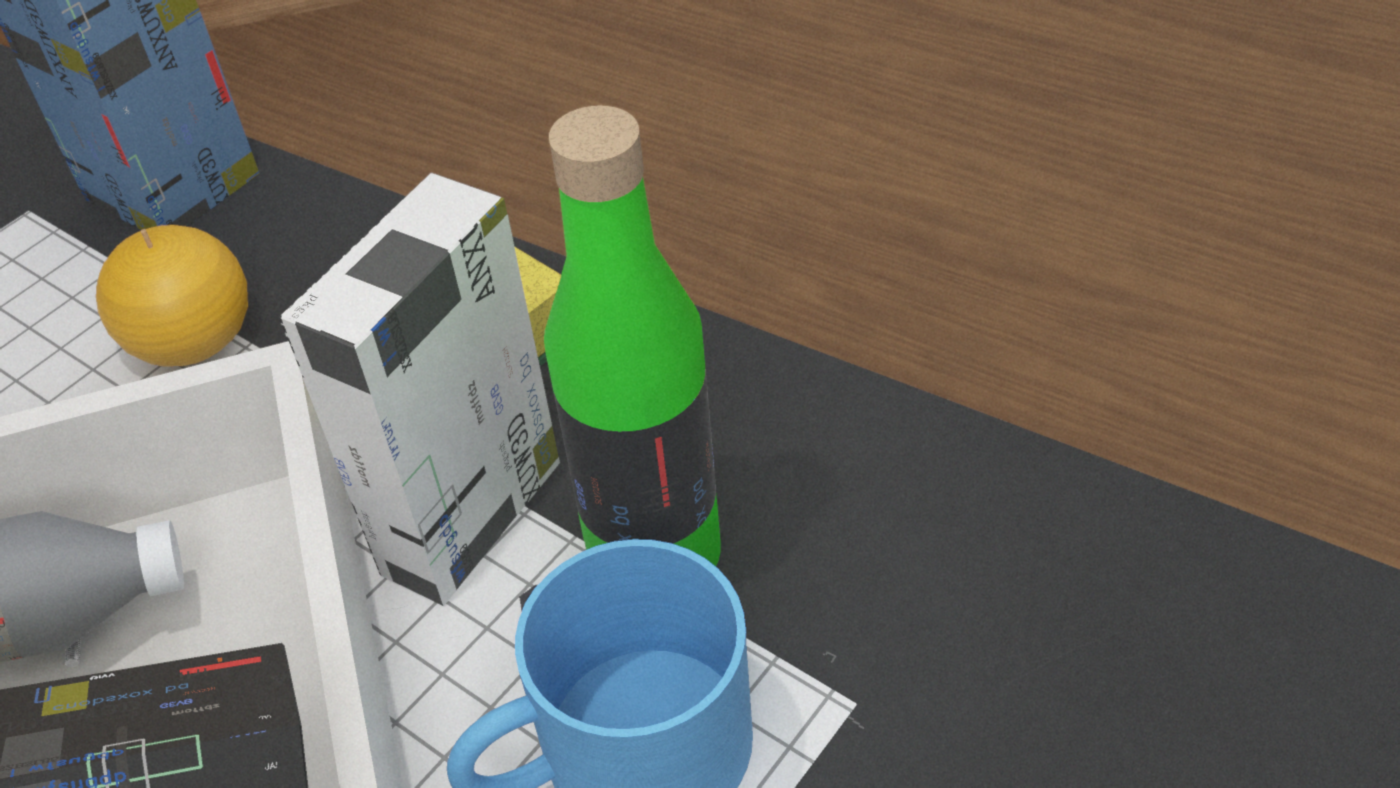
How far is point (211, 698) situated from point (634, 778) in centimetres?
15.1

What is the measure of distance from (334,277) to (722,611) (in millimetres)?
193

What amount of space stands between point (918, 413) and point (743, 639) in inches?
8.23

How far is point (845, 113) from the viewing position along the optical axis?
6.396 ft

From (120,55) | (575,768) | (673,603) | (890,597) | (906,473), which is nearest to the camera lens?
(575,768)

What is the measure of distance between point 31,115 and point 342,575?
502 millimetres

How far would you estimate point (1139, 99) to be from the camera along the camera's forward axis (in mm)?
1930

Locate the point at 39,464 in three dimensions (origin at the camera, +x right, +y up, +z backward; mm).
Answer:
(-290, -31, -631)

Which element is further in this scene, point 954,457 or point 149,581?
point 954,457

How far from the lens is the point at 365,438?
555mm

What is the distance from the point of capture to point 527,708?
20.32 inches

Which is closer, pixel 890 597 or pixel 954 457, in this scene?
pixel 890 597

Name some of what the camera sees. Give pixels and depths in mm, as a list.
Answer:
- mug (625, 671): 598 mm

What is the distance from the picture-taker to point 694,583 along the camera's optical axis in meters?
0.555

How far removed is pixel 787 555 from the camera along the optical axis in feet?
2.094

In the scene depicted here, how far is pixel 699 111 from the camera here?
197.3 centimetres

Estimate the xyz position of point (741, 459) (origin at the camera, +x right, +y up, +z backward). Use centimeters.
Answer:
(2.0, -3.1, -67.7)

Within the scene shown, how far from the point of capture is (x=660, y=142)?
1.932 m
